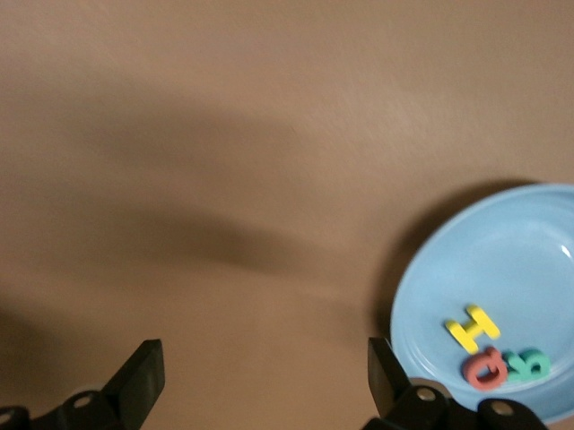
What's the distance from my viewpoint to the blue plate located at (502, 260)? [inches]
10.2 inches
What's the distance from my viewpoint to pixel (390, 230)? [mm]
255 millimetres
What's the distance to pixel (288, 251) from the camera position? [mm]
258 millimetres
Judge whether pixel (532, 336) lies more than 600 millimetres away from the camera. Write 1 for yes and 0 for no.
0
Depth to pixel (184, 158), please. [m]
0.239 metres
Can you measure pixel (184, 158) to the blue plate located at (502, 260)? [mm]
246 millimetres
